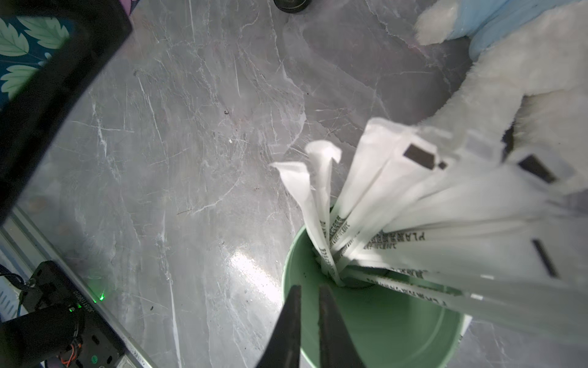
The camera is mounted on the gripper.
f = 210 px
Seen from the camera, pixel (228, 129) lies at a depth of 31.6 cm.
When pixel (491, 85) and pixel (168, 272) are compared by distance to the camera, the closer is pixel (491, 85).
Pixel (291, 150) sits 29.6 cm from the camera.
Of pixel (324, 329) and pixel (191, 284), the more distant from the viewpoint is pixel (191, 284).
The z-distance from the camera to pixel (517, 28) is 18.4 cm.
